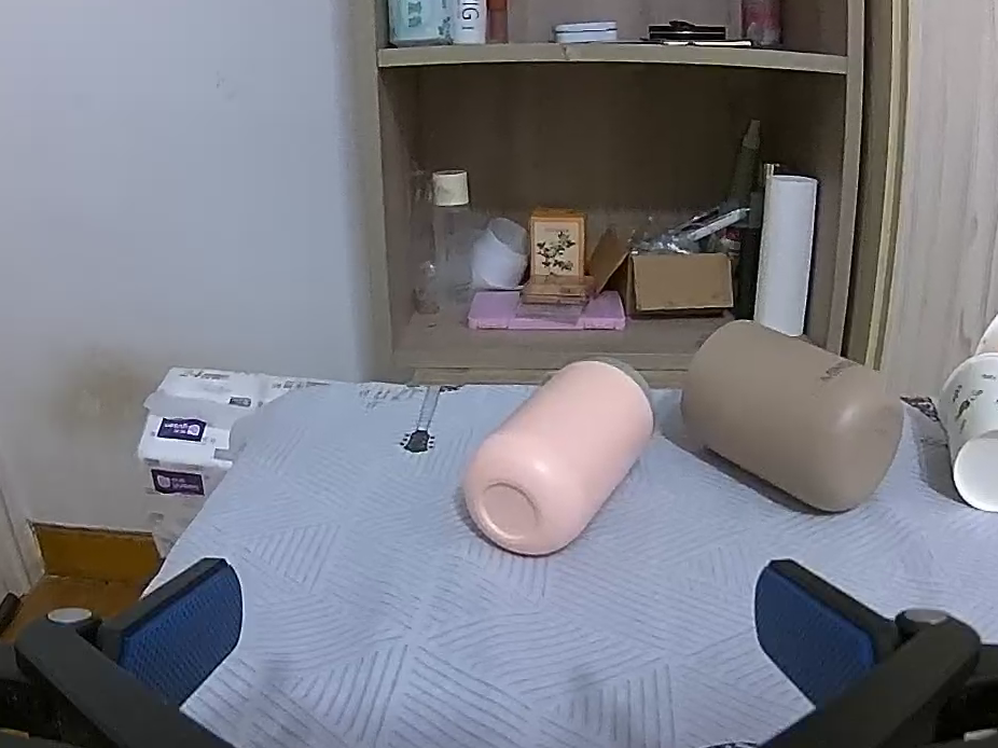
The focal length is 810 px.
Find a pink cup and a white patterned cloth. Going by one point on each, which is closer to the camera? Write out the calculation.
Pink cup: pixel (556, 456), depth: about 35.2 cm
White patterned cloth: pixel (482, 661), depth: about 30.0 cm
Comparison: 30.0 < 35.2
Answer: white patterned cloth
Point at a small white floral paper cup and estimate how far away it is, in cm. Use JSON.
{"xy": [995, 427], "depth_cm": 36.4}
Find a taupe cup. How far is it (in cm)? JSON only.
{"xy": [790, 416], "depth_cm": 37.8}
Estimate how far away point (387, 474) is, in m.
0.439
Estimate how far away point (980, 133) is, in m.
0.643
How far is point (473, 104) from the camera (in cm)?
101.2
